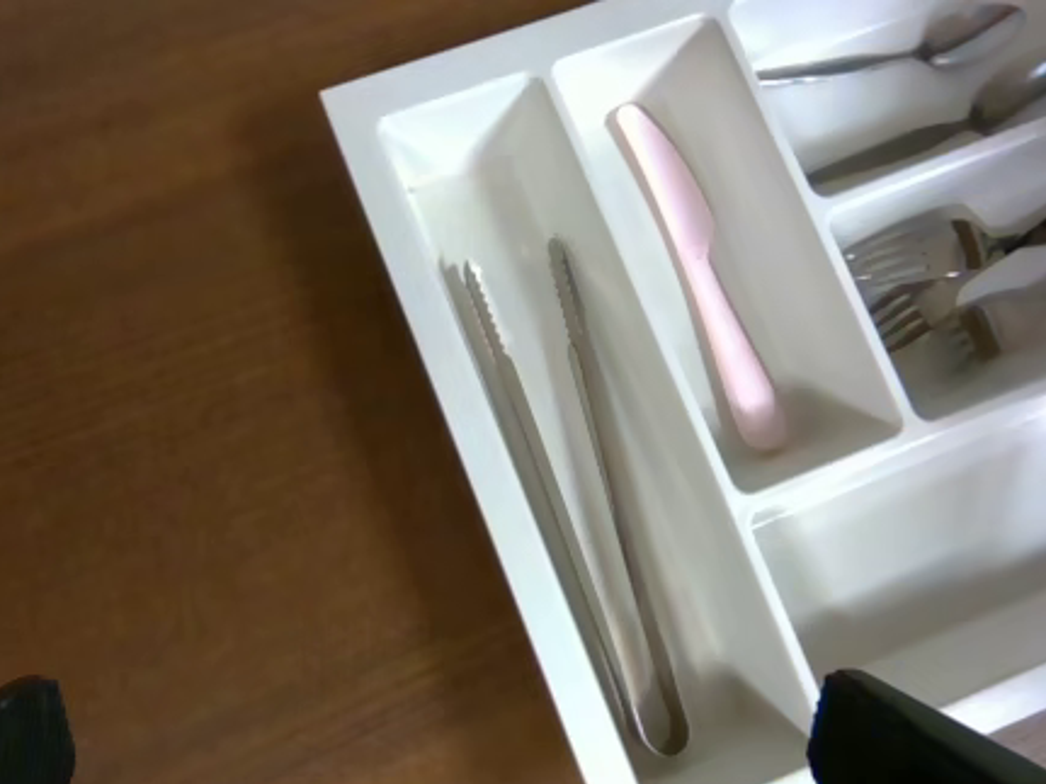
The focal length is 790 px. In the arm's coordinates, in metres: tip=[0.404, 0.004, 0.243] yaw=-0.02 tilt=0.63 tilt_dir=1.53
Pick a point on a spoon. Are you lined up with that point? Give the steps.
Spoon: pixel (1018, 86)
Where the gripper would land, going straight down: (435, 614)
Offset right in the picture ≈ 0.280 m
Offset up in the picture ≈ 0.253 m
Picture right, in the arm's axes = (cos(yaw), sin(yaw)) = (cos(-0.02), sin(-0.02)) = (1.000, -0.020)
Picture up, in the arm's axes = (-sin(yaw), cos(yaw)) = (0.020, 1.000)
Move = offset right · picture right + offset up · picture up = 0.280 · (1.000, -0.020) + 0.253 · (0.020, 1.000) = (0.285, 0.247) m
Goal = tip + move = (0.404, 0.004) + (0.285, 0.247) = (0.689, 0.251) m
Distance to move = √(0.285² + 0.247²) = 0.377 m
Lined up (within 0.02 m)? 0.377 ≥ 0.02, so no
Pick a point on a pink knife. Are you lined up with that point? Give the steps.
Pink knife: pixel (673, 192)
Where the gripper would land, going straight down: (435, 614)
Offset right in the picture ≈ 0.110 m
Offset up in the picture ≈ 0.195 m
Picture right, in the arm's axes = (cos(yaw), sin(yaw)) = (cos(-0.02), sin(-0.02)) = (1.000, -0.020)
Picture up, in the arm's axes = (-sin(yaw), cos(yaw)) = (0.020, 1.000)
Move = offset right · picture right + offset up · picture up = 0.110 · (1.000, -0.020) + 0.195 · (0.020, 1.000) = (0.114, 0.193) m
Goal = tip + move = (0.404, 0.004) + (0.114, 0.193) = (0.518, 0.197) m
Distance to move = √(0.114² + 0.193²) = 0.224 m
Lined up (within 0.02 m)? 0.224 ≥ 0.02, so no
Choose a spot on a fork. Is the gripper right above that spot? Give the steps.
Fork: pixel (933, 246)
Where the gripper would land, going straight down: (435, 614)
Offset right in the picture ≈ 0.230 m
Offset up in the picture ≈ 0.170 m
Picture right, in the arm's axes = (cos(yaw), sin(yaw)) = (cos(-0.02), sin(-0.02)) = (1.000, -0.020)
Picture up, in the arm's axes = (-sin(yaw), cos(yaw)) = (0.020, 1.000)
Move = offset right · picture right + offset up · picture up = 0.230 · (1.000, -0.020) + 0.170 · (0.020, 1.000) = (0.233, 0.165) m
Goal = tip + move = (0.404, 0.004) + (0.233, 0.165) = (0.637, 0.169) m
Distance to move = √(0.233² + 0.165²) = 0.286 m
Lined up (within 0.02 m)? 0.286 ≥ 0.02, so no
